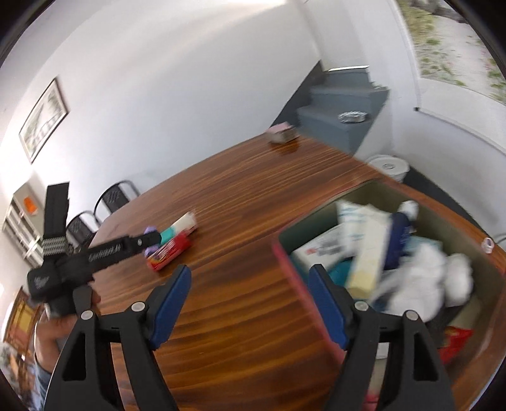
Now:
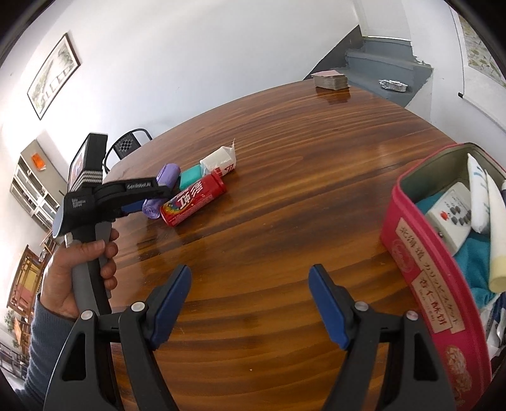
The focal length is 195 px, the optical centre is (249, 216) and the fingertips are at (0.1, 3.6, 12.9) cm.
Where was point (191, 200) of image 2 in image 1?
[167, 253]
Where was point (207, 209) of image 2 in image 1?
[179, 259]
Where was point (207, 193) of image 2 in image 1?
[178, 248]
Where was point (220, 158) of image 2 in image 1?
[185, 222]
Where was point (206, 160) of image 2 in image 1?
[176, 224]
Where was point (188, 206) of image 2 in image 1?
[166, 257]
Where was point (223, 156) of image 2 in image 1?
[187, 221]
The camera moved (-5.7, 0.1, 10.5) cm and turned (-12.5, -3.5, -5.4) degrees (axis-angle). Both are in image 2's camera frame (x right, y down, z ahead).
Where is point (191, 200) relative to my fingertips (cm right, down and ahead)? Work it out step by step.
Same point in image 1: (167, 253)
Lens distortion: too large to triangulate
Depth ≈ 23.5 cm
Right of the camera ≈ -7.2 cm
Down from the camera ≈ -2.0 cm
Offset = (right, down, depth) - fingertips = (-7.2, -2.0, 23.5) - (0.1, 3.6, 12.9) = (-7.3, -5.6, 10.6) cm
Is that point where the fingertips would close? no
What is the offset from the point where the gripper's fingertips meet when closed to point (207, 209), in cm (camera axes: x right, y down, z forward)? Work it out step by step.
Same point in image 1: (179, 259)
Lens distortion: too large to triangulate
Depth ≈ 24.7 cm
Right of the camera = (x - centre x) · depth / focal length = (207 - 249) · 24.7 / 195 = -5.3 cm
Down from the camera = (y - centre y) · depth / focal length = (209 - 216) · 24.7 / 195 = -0.9 cm
Offset = (right, down, depth) - fingertips = (-5.3, -0.9, 24.7) - (0.1, 3.6, 12.9) = (-5.4, -4.5, 11.8) cm
Is that point where the fingertips would close? no
